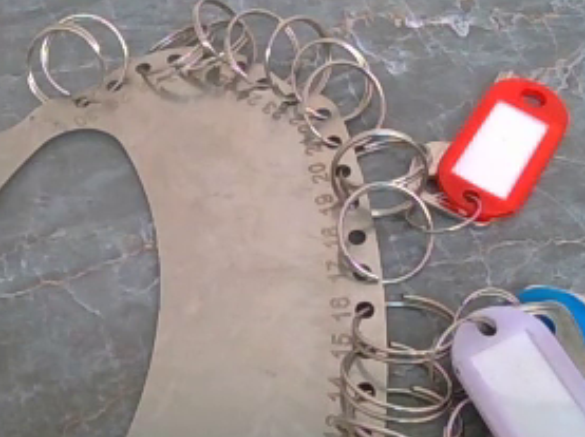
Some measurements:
Operator: is the red-tagged key over 2 inches wide
Return a boolean.
Robot: false
Operator: How much distance separates the camera from the red-tagged key? (Unit: inches) Reply in plain English.
Robot: 8.0 inches from the camera.
